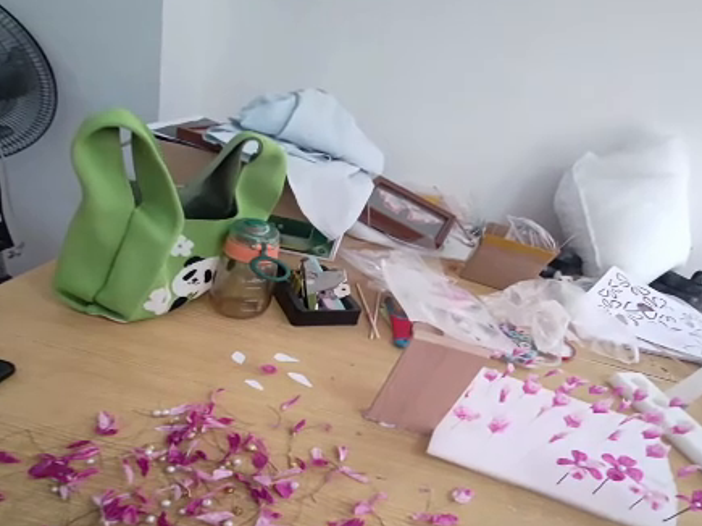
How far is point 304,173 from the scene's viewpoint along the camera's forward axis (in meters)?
0.768

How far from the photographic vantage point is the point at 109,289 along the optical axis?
22.29 inches

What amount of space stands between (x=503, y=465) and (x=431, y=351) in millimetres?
182

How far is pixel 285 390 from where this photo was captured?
535 mm

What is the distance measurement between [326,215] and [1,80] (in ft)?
2.472

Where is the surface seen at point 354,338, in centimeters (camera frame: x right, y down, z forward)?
(0.6, 13.6, 67.5)

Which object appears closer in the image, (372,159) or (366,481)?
(366,481)

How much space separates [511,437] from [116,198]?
506 millimetres

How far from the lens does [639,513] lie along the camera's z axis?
17.21 inches

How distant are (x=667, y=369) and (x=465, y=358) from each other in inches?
22.69

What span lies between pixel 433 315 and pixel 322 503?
0.361 m

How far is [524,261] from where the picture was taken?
0.931 metres

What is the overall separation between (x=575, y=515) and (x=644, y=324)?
605 mm

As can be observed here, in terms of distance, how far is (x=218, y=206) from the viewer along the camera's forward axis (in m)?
0.670

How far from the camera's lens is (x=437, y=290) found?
778 millimetres

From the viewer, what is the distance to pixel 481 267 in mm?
945

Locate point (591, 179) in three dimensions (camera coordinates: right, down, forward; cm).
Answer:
(51.4, -22.7, 113.1)

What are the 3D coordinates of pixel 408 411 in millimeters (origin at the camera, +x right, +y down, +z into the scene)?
(61, 205, 500)

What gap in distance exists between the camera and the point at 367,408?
0.524 metres
